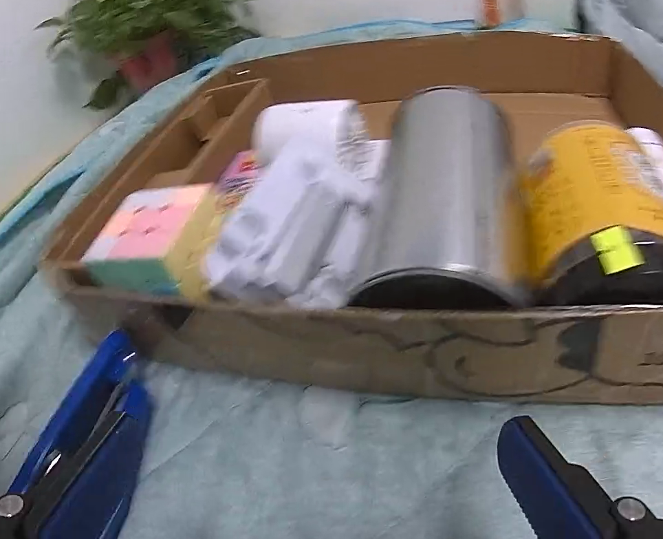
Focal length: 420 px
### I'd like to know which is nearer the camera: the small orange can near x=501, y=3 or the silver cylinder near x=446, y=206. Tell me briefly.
Looks like the silver cylinder.

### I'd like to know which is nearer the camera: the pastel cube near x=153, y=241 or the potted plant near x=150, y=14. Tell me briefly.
Looks like the pastel cube.

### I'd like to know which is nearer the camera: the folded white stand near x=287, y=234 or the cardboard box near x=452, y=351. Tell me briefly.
Looks like the cardboard box.

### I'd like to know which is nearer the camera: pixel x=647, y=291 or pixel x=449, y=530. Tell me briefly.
Looks like pixel x=647, y=291.

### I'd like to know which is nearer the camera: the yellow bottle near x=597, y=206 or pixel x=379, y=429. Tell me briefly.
Looks like the yellow bottle near x=597, y=206.

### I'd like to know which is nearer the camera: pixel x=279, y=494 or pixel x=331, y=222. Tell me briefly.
Looks like pixel x=279, y=494.

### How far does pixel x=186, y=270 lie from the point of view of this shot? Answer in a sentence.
That's 0.202 m.

